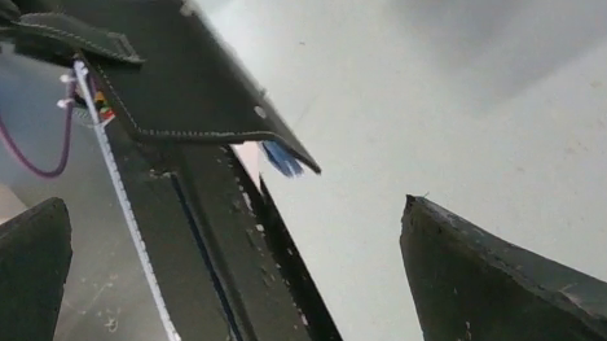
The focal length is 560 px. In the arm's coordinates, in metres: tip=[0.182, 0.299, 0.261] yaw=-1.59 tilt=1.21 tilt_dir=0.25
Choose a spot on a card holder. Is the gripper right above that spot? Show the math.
Card holder: pixel (183, 82)
Spot straight below the gripper: (471, 246)
Offset right in the picture ~ -0.061 m
Offset up in the picture ~ 0.062 m
Picture right, in the arm's axes = (cos(yaw), sin(yaw)) = (cos(-1.59), sin(-1.59)) = (-0.019, -1.000)
Picture up, in the arm's axes = (-sin(yaw), cos(yaw)) = (1.000, -0.019)
Move = offset right * picture right + offset up * picture up = -0.061 * (-0.019, -1.000) + 0.062 * (1.000, -0.019) = (0.063, 0.060) m
New position = tip + move = (0.182, 0.299) + (0.063, 0.060) = (0.245, 0.359) m
Length of the move = sqrt(0.063**2 + 0.060**2) = 0.087 m
Lined up (within 0.02 m)? 0.087 >= 0.02, so no
